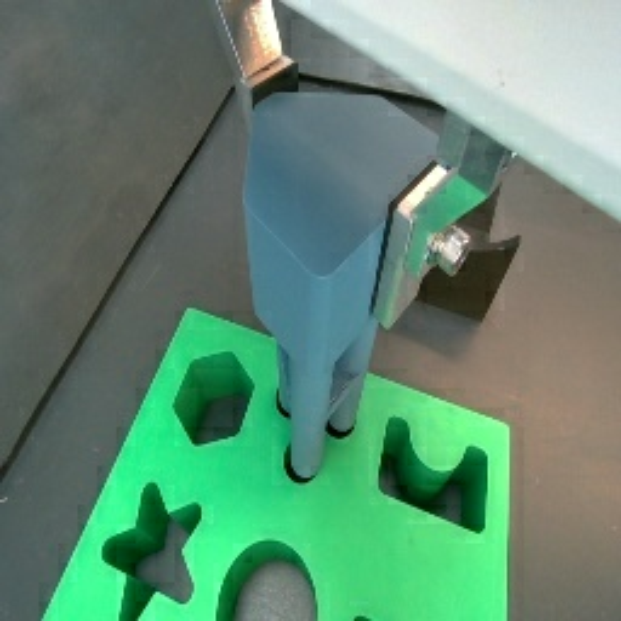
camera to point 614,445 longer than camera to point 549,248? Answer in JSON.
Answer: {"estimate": false}
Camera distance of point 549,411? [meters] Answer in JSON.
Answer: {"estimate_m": 0.29}
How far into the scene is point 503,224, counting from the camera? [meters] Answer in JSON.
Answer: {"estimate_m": 0.38}
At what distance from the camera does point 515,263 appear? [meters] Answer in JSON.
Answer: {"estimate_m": 0.36}
